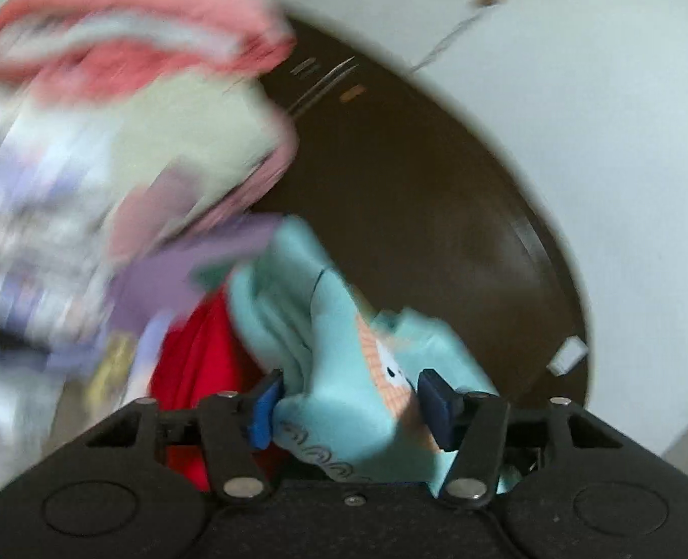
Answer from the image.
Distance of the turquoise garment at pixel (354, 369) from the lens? 5 inches
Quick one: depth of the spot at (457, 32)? 30 inches
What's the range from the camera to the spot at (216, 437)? 3 inches
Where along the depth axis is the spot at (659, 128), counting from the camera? 25 inches
